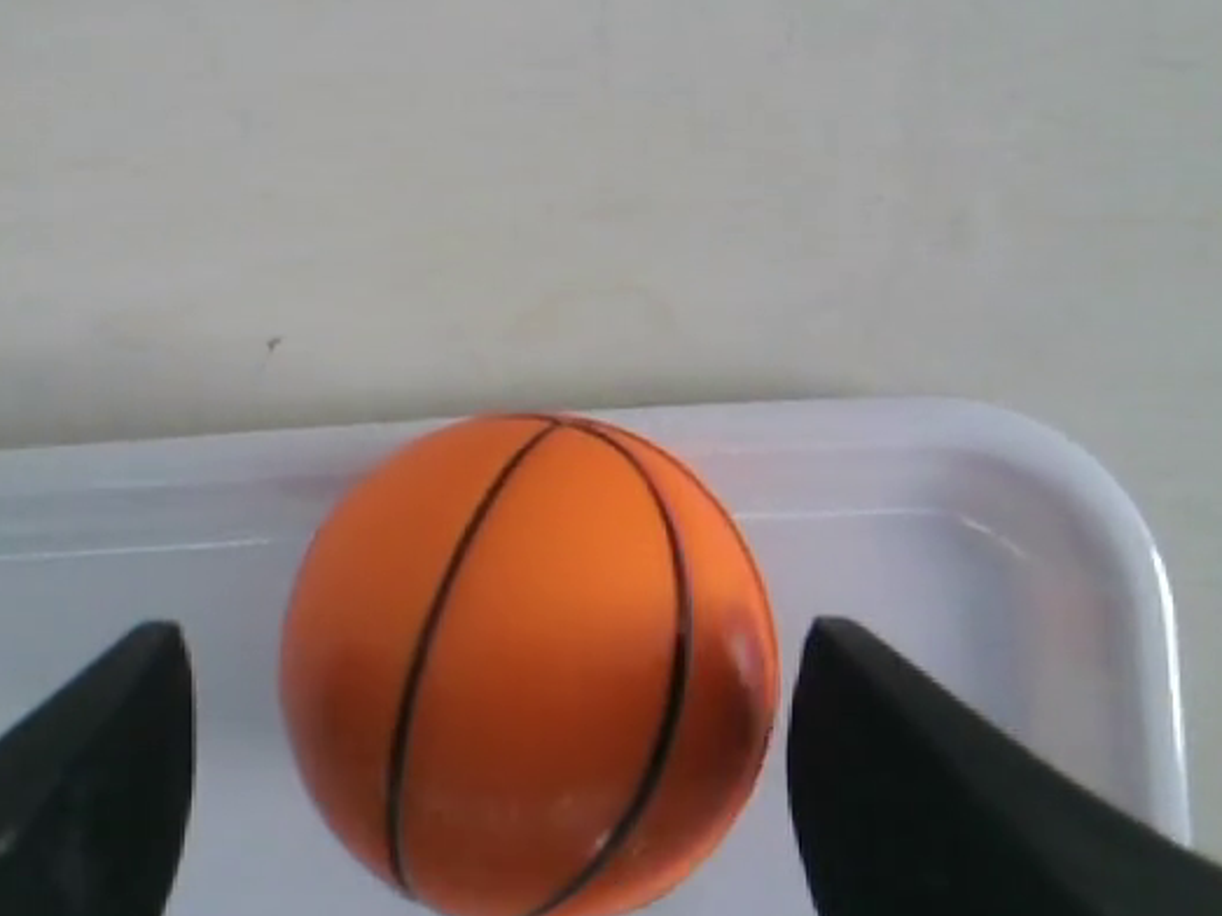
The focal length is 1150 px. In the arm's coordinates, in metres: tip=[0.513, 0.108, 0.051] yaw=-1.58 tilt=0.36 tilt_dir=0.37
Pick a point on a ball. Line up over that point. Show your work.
Ball: pixel (531, 669)
Going straight down, the gripper lands at: (493, 705)
Error right in the picture ≈ 0.004 m
Error up in the picture ≈ 0.005 m
Picture right, in the arm's axes = (cos(yaw), sin(yaw)) = (cos(-1.58), sin(-1.58)) = (-0.009, -1.000)
Picture up, in the arm's axes = (-sin(yaw), cos(yaw)) = (1.000, -0.009)
Move = error right × picture right + error up × picture up = 0.004 × (-0.009, -1.000) + 0.005 × (1.000, -0.009) = (0.005, -0.004) m
New position = tip + move = (0.513, 0.108) + (0.005, -0.004) = (0.518, 0.104) m
Length of the move = √(0.005² + (-0.004)²) = 0.006 m
Lined up already (within 0.02 m)? 0.006 < 0.02, so yes
